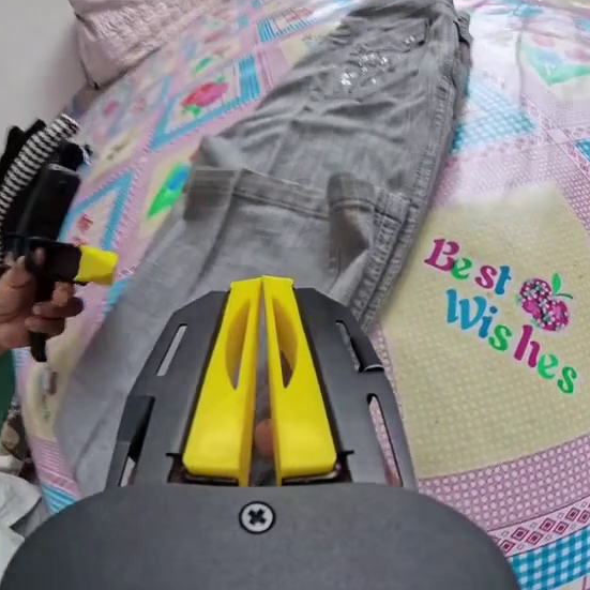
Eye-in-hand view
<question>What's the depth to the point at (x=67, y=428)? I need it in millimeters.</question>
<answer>228 mm</answer>
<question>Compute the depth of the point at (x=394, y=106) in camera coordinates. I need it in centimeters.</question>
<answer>25.8 cm</answer>
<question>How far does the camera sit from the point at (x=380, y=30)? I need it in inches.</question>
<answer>12.2 in</answer>
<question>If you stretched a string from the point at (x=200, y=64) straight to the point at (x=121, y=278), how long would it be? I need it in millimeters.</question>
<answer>624 mm</answer>
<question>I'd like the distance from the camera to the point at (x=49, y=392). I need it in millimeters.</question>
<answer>318 mm</answer>
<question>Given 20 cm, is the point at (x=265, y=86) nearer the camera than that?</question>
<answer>no</answer>
